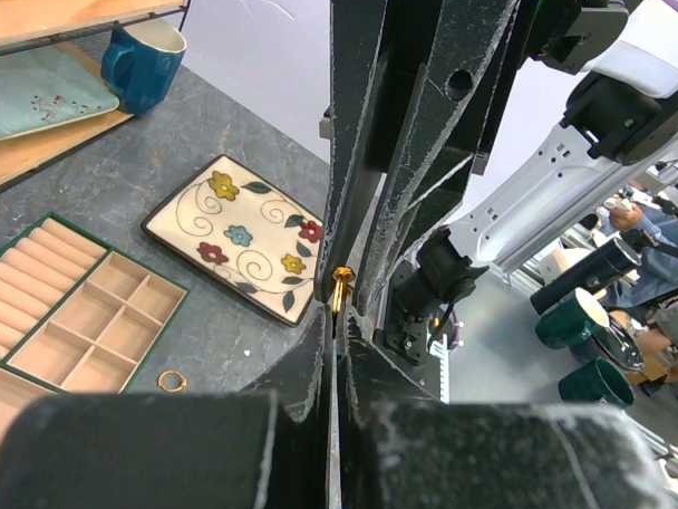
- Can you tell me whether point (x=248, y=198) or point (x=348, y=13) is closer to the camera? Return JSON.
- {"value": "point (x=348, y=13)"}
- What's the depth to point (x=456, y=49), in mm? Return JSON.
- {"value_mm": 135}
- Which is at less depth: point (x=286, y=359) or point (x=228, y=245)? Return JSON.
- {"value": "point (x=286, y=359)"}
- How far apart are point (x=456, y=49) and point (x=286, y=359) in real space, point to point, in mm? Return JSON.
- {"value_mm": 106}
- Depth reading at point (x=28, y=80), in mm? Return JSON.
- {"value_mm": 507}
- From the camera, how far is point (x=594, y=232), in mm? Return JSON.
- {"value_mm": 1399}
